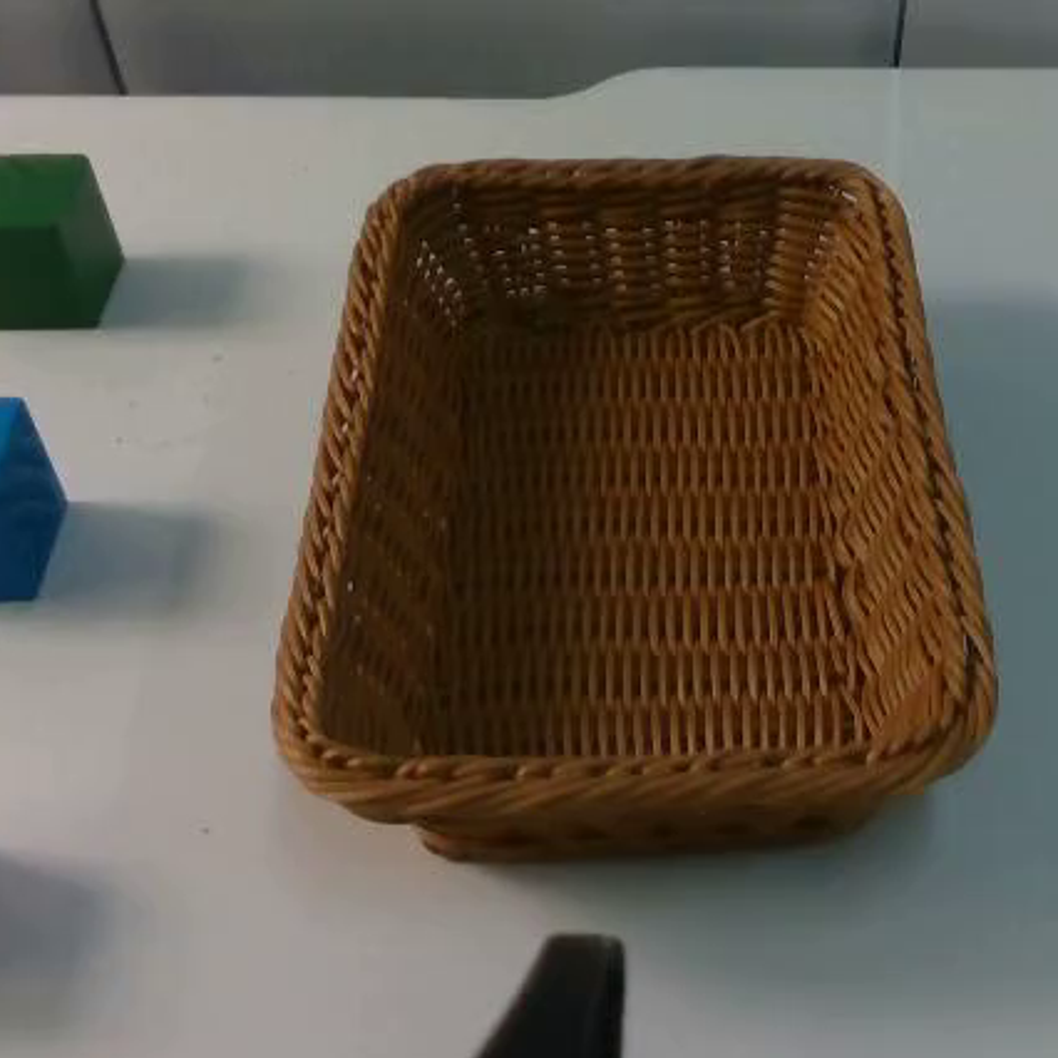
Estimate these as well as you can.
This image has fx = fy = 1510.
In the real world, how wide is the basket weave? Use centimeters.
Answer:
19.6 cm.
What distance separates the basket weave from the camera? Use centimeters.
Answer:
51.6 cm.
